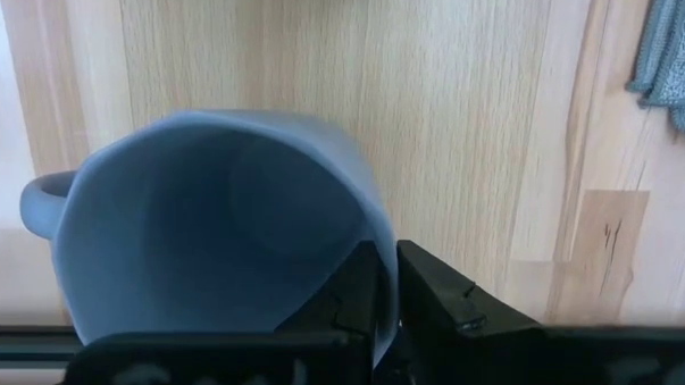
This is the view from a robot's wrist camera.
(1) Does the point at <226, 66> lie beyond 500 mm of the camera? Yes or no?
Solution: No
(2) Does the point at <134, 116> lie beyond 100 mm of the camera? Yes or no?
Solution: Yes
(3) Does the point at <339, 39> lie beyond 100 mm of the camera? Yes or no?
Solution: Yes
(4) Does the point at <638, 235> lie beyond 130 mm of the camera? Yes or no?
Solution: Yes
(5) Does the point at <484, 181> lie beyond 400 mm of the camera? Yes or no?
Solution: No
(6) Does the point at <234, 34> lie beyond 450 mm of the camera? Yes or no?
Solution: No
